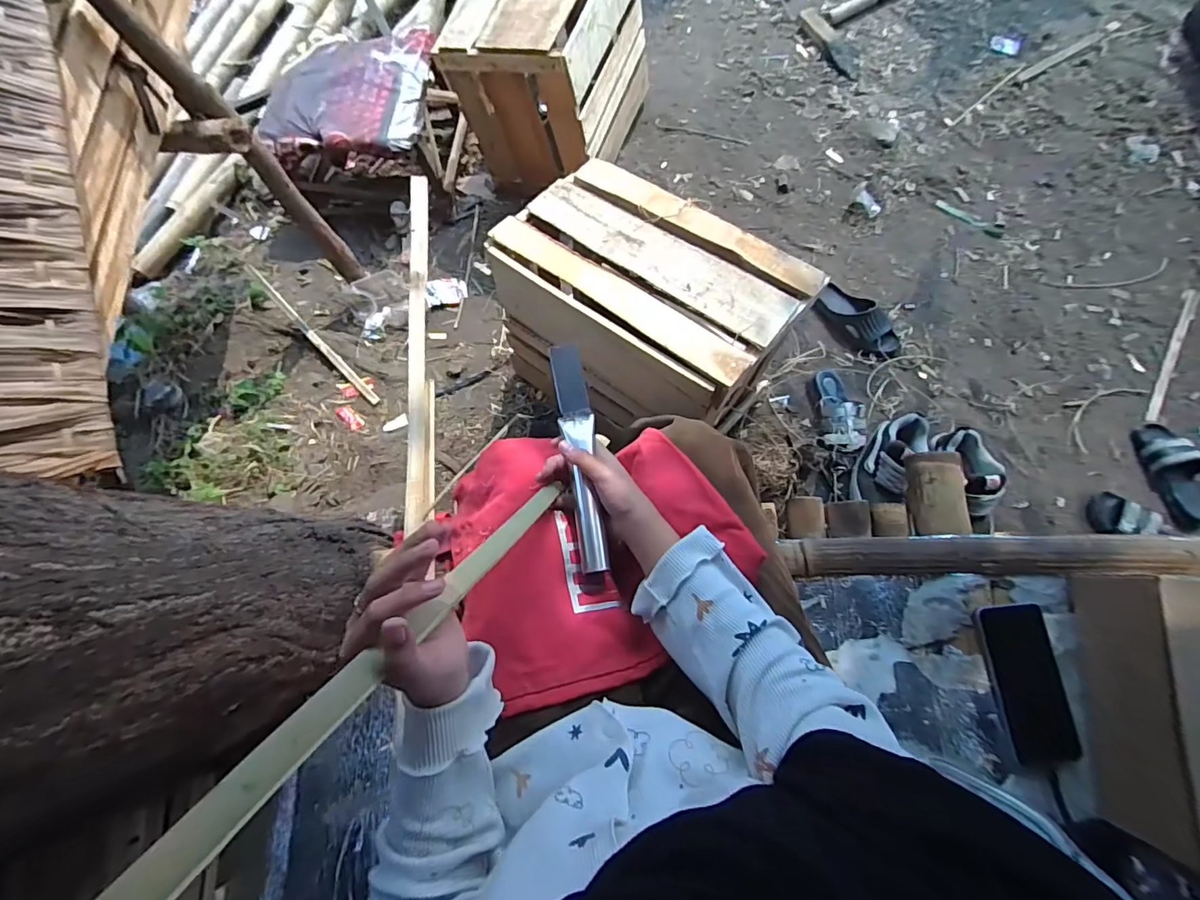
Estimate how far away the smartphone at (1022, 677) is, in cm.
57.5
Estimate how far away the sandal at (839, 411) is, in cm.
123.1
